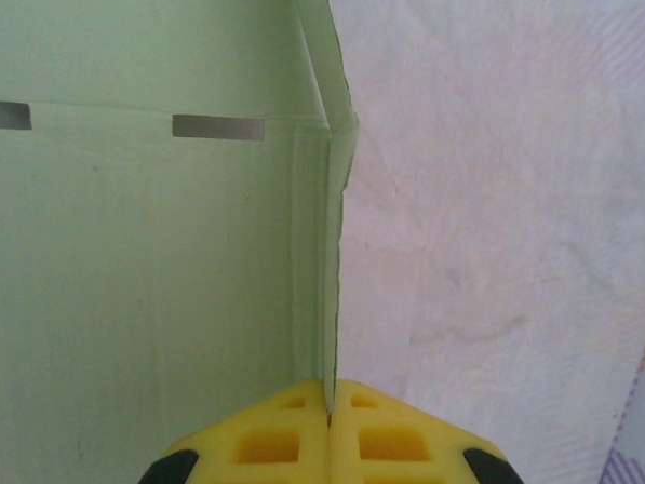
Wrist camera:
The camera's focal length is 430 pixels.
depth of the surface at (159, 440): 0.108 m
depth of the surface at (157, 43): 0.093 m
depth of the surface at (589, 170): 0.251 m
